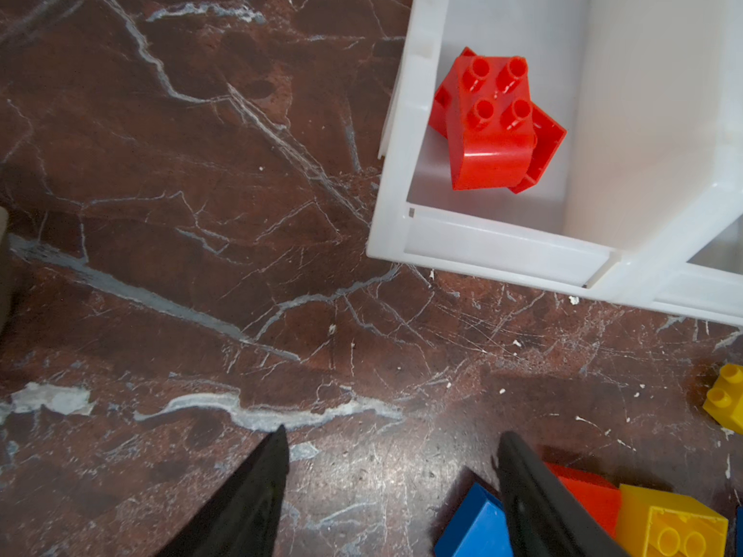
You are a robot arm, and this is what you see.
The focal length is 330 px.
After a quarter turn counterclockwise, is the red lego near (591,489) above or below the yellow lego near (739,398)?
below
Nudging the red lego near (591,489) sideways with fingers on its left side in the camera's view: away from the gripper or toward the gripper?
away from the gripper
